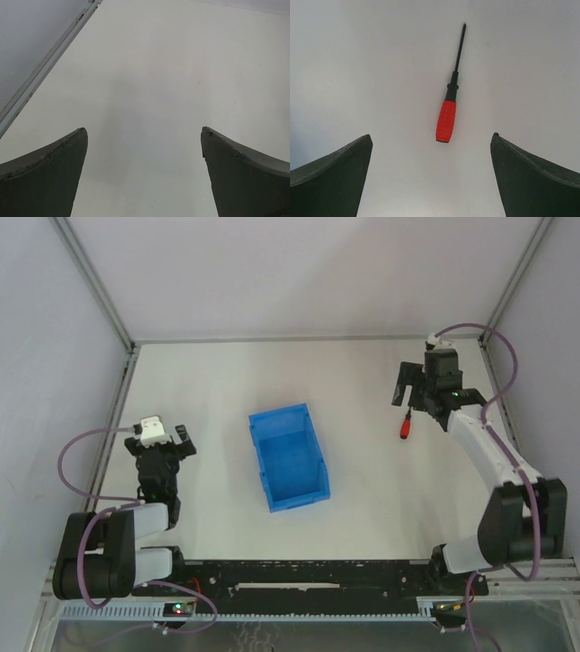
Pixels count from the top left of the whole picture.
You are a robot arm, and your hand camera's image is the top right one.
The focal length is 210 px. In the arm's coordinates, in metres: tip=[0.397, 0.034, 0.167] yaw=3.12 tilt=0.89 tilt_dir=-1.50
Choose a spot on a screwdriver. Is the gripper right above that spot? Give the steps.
Screwdriver: pixel (446, 121)
Going straight down, the gripper lands at: (444, 127)
Offset right in the image ≈ 0.003 m
Offset up in the image ≈ 0.008 m
Image right, in the arm's axes = (cos(yaw), sin(yaw)) = (cos(3.12), sin(3.12)) = (-1.000, 0.022)
Image up, in the arm's axes = (-sin(yaw), cos(yaw)) = (-0.022, -1.000)
Move = offset right · image right + offset up · image up = 0.003 · (-1.000, 0.022) + 0.008 · (-0.022, -1.000) = (-0.003, -0.008) m
New position = tip + move = (0.397, 0.034) + (-0.003, -0.008) = (0.394, 0.026) m
Distance to move = √((-0.003)² + (-0.008)²) = 0.009 m
Lined up (within 0.02 m)? 0.009 < 0.02, so yes
